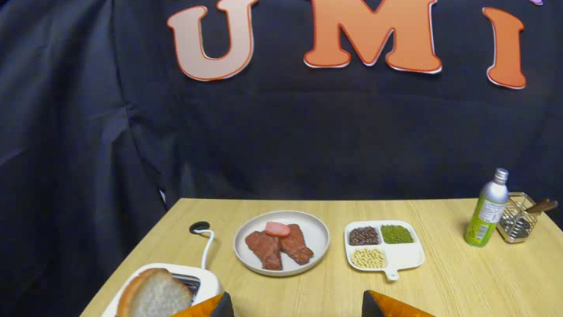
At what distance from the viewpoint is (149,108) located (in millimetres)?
802

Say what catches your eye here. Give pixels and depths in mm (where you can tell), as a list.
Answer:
- white toaster (205, 284): 220 mm
- light wooden table (495, 293): 278 mm
- small wire basket (517, 217)
- green-labelled metal bottle (486, 210): 386 mm

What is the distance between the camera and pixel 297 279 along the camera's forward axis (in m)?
0.407

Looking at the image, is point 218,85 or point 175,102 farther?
point 175,102

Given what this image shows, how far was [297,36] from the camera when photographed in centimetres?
61.1

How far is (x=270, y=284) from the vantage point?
397 millimetres

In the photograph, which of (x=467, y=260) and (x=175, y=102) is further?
(x=175, y=102)

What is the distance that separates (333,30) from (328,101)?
8.94 inches

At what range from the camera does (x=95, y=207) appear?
0.708 m

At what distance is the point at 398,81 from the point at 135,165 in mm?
897

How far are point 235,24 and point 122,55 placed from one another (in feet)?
1.372

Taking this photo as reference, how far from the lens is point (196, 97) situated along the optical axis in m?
0.775

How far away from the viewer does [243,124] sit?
2.525 ft

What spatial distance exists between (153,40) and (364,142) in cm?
78.7

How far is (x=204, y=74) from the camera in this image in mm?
727

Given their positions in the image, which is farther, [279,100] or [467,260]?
[279,100]

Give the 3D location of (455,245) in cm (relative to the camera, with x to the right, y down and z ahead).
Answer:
(38.1, 20.5, 43.7)

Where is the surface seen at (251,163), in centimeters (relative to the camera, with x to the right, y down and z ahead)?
(-9.5, 1.9, 82.0)
